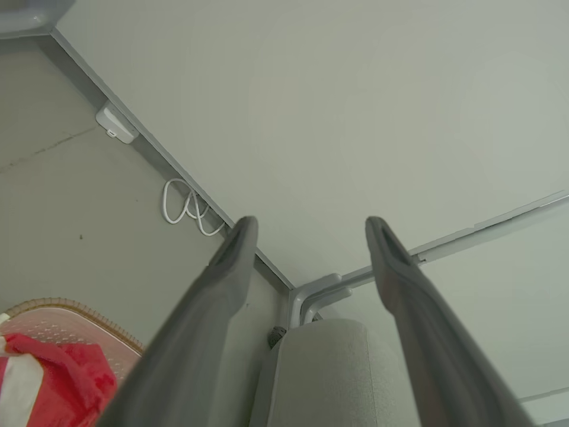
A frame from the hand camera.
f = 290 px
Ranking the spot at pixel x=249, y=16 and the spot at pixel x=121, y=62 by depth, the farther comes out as the spot at pixel x=121, y=62.
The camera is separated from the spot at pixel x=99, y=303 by 0.561 m.
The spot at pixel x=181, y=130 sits 0.723 m from the camera.
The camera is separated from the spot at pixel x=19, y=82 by 0.604 m.
